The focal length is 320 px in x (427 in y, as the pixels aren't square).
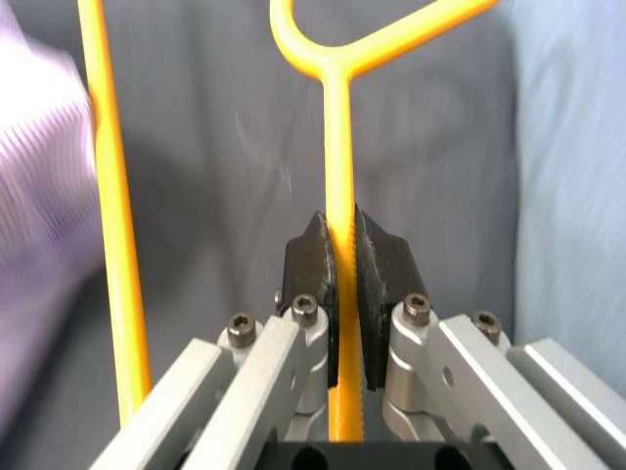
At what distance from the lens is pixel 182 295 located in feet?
0.632

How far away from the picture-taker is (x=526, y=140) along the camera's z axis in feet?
0.767

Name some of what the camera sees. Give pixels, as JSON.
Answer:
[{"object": "hanger", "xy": [337, 147]}]

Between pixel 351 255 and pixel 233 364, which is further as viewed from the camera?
pixel 351 255

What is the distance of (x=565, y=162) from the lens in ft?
0.601

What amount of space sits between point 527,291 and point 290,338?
0.188 meters

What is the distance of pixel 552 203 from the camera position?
0.189 metres

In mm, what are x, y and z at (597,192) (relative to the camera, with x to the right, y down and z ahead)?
(144, -17, 155)

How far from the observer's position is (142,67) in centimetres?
18.0

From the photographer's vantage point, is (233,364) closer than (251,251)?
Yes

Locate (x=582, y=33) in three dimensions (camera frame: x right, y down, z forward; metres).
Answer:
(0.166, -0.093, 0.189)

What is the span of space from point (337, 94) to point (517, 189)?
18.3 centimetres

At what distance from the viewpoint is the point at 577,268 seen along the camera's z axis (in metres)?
0.158

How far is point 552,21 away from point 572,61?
0.158 feet

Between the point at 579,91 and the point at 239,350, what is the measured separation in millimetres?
221

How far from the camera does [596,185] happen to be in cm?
15.7

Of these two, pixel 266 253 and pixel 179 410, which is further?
pixel 266 253

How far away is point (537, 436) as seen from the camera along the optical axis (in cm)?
5.2
